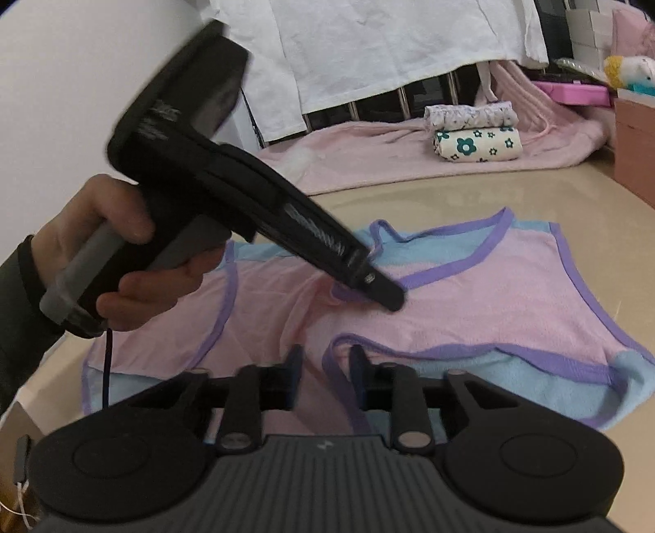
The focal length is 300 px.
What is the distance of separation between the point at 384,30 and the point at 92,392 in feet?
2.667

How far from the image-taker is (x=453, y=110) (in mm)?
386

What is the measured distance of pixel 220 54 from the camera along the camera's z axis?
0.113 metres

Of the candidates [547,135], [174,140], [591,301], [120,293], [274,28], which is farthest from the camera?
[274,28]

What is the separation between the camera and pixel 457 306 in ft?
0.670

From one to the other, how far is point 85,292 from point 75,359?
26.6 cm

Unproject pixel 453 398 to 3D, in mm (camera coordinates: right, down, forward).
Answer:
(35, 33, 75)

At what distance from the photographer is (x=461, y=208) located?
32.7cm

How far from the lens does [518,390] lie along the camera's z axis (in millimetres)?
134

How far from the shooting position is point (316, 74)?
61.0 centimetres

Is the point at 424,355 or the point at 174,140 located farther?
the point at 424,355

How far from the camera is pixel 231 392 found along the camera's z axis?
0.253 feet

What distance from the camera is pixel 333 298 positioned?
24.6 centimetres

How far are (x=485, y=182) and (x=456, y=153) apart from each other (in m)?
0.074

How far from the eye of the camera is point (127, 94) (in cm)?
47.7

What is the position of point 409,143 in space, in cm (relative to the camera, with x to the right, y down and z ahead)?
(16.9, -28.1, 58.2)

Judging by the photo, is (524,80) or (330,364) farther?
(524,80)

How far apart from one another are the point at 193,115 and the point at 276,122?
64.6cm

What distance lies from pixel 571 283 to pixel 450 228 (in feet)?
0.435

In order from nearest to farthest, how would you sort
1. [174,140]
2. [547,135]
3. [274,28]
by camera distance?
[174,140]
[547,135]
[274,28]

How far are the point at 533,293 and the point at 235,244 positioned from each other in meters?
0.353

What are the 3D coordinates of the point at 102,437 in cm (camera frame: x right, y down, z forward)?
(-4.9, 3.5, 4.6)

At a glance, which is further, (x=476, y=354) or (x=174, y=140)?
(x=476, y=354)
